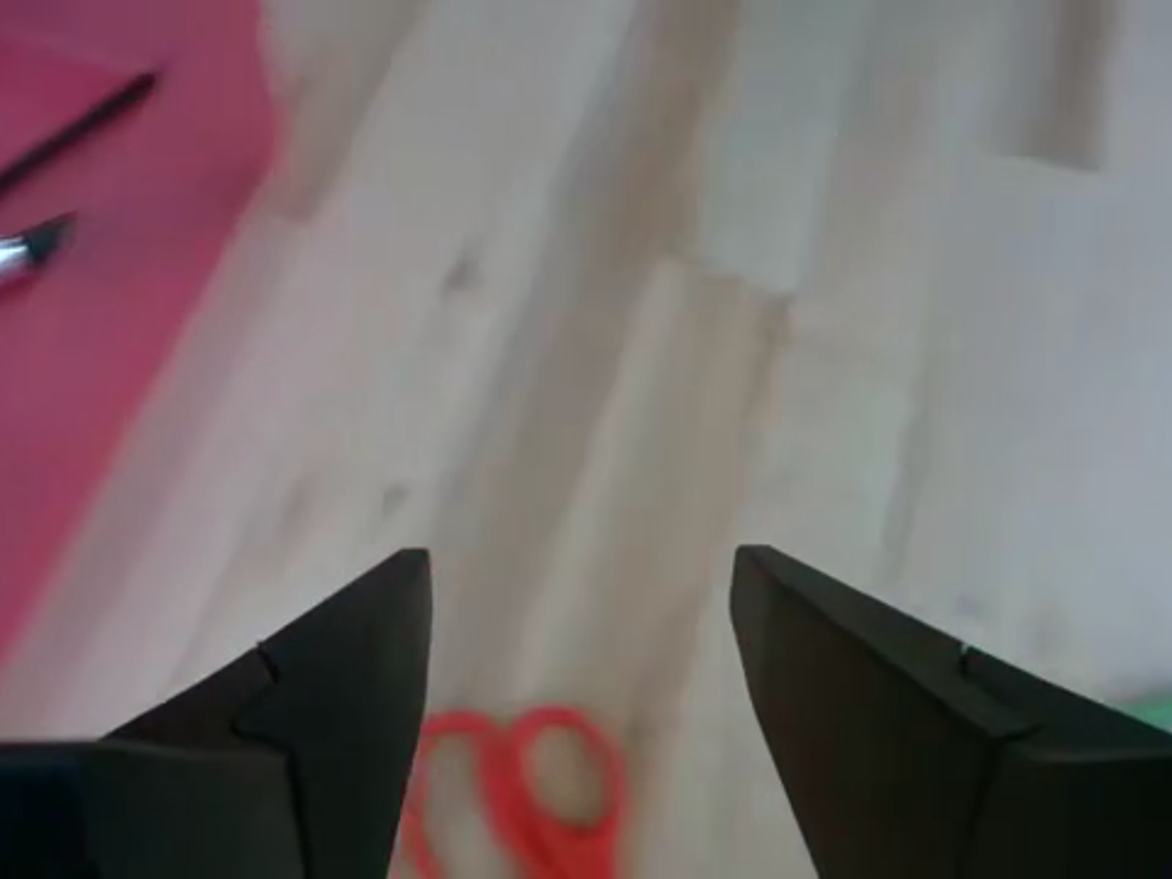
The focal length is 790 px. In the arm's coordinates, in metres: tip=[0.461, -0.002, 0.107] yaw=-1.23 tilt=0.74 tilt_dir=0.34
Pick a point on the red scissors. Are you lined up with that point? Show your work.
Red scissors: at (562, 843)
Spot straight below the gripper: (563, 679)
Gap right in the picture ≈ -0.001 m
Gap up in the picture ≈ -0.040 m
Picture right, in the arm's axes = (cos(yaw), sin(yaw)) = (cos(-1.23), sin(-1.23)) = (0.334, -0.942)
Picture up, in the arm's axes = (-sin(yaw), cos(yaw)) = (0.942, 0.334)
Move = gap right × picture right + gap up × picture up = -0.001 × (0.334, -0.942) + (-0.040) × (0.942, 0.334) = (-0.038, -0.012) m
New position = tip + move = (0.461, -0.002) + (-0.038, -0.012) = (0.423, -0.014) m
Distance to move = √((-0.038)² + (-0.012)²) = 0.040 m
Lined up (within 0.02 m)? 0.040 ≥ 0.02, so no
